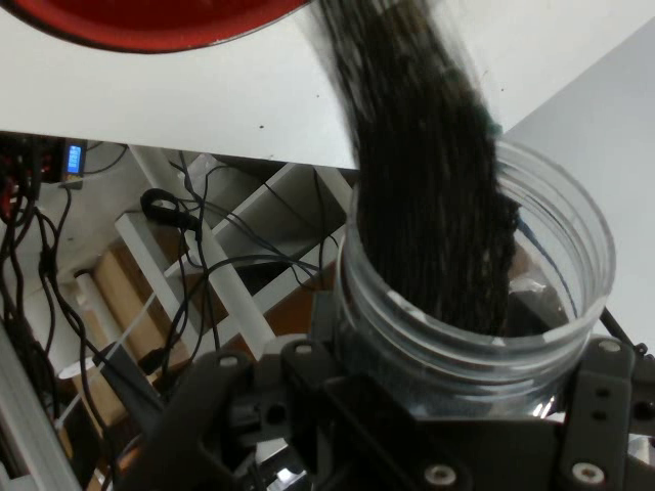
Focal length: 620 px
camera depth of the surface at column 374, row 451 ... 0.099 metres
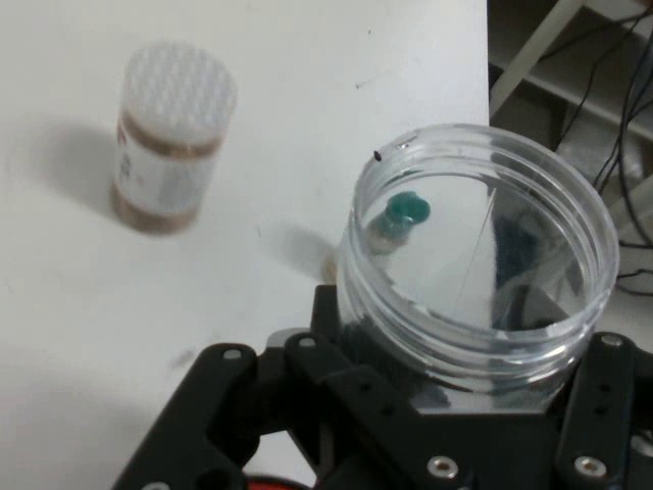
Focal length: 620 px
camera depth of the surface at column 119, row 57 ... 0.506 metres
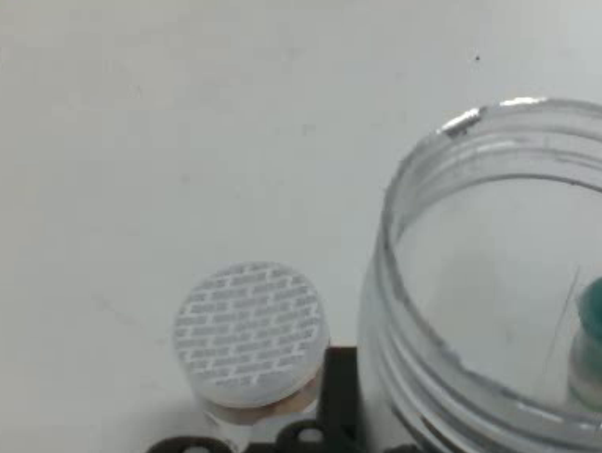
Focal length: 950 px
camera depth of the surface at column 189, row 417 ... 0.505 metres
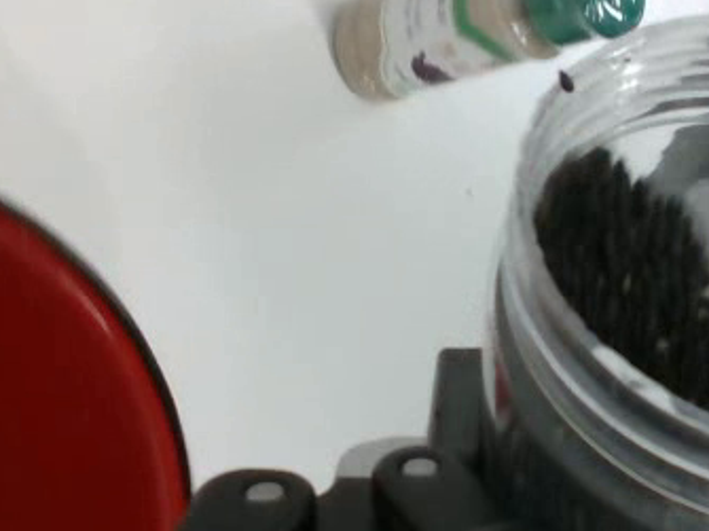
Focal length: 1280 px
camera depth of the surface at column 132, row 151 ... 0.376 metres
